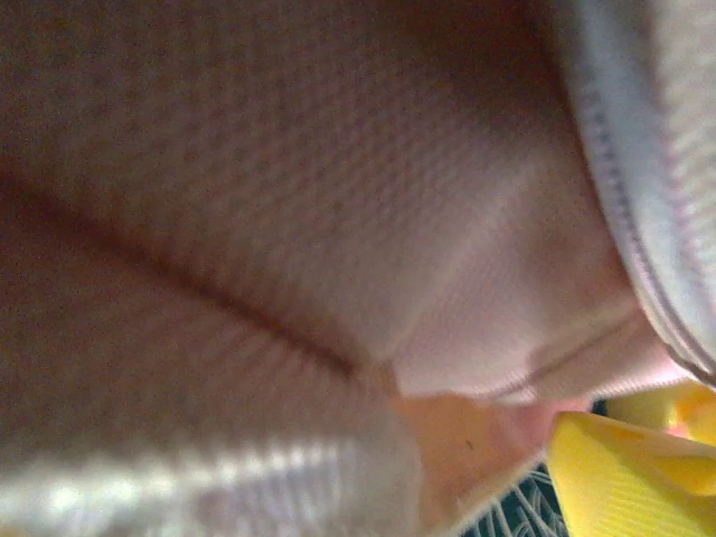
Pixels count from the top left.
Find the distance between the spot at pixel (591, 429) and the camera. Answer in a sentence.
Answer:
The spot at pixel (591, 429) lies at roughly 8.2 cm from the camera.
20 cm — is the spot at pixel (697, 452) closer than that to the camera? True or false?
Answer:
true
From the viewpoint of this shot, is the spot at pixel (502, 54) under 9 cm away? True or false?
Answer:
true
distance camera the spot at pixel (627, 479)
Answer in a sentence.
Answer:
In this image, the depth of the spot at pixel (627, 479) is roughly 7.0 cm.
